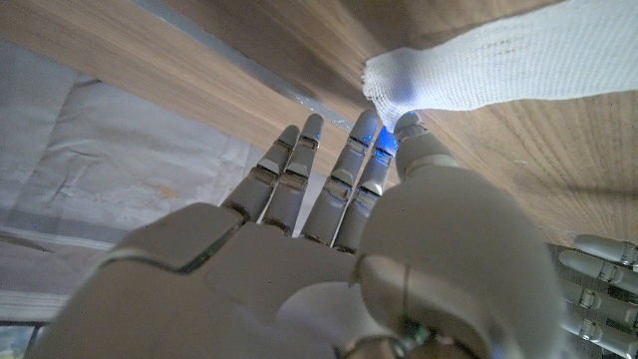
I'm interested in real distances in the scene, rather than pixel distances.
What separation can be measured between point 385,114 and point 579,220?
33.0 cm

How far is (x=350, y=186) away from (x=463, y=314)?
0.085 metres

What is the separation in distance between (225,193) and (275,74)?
0.286 meters

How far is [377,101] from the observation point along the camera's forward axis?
0.460 feet

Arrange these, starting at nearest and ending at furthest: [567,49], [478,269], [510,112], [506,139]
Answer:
[478,269] → [567,49] → [510,112] → [506,139]

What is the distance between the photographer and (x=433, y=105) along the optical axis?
13.8cm

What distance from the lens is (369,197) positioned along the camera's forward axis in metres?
0.125

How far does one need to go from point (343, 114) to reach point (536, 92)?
0.119 metres

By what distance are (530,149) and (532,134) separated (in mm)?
24

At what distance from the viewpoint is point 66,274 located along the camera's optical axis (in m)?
0.285

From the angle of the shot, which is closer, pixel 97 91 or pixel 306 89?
pixel 306 89

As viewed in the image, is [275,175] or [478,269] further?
[275,175]

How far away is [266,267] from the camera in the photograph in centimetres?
6.2

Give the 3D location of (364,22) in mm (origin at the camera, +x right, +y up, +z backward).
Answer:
(18, 66, -97)

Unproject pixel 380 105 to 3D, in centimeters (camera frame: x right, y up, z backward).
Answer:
(3.6, 4.8, -14.1)

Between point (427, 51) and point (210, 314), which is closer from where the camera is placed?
point (210, 314)

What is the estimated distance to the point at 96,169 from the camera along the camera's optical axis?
0.986 feet

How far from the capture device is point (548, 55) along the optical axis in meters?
0.087

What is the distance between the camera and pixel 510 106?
0.120 metres

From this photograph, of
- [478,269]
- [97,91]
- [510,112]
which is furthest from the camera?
[97,91]

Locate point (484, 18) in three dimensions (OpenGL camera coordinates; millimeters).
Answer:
(59, 57, -81)

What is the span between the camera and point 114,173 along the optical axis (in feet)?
1.019

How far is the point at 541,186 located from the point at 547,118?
134mm
